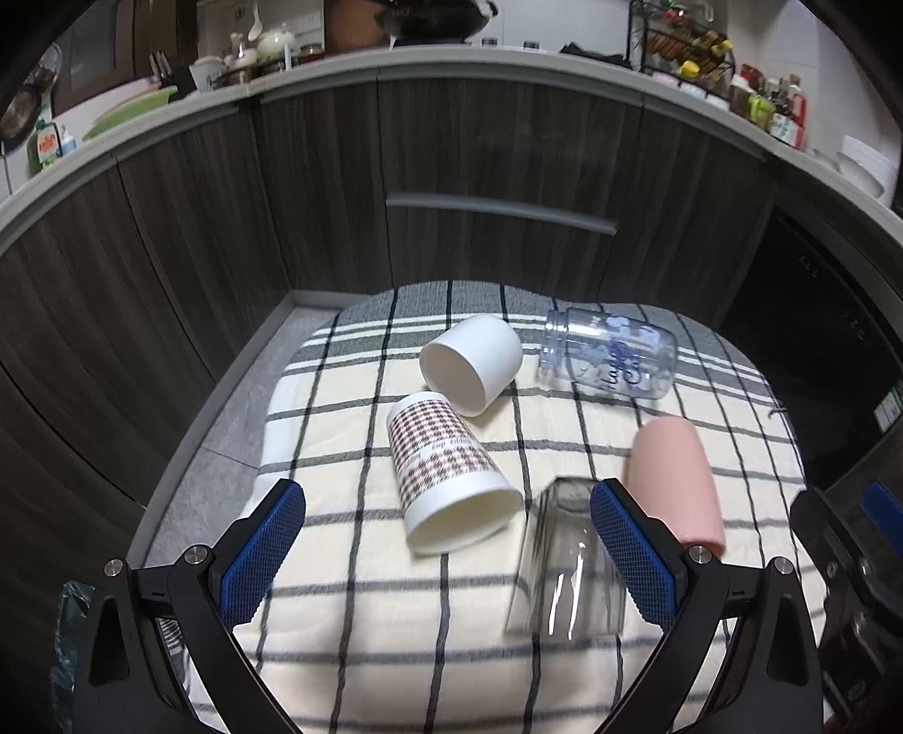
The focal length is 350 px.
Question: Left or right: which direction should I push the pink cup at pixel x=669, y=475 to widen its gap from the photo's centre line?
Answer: right

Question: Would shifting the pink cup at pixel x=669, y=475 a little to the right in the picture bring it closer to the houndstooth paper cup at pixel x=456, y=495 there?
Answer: no

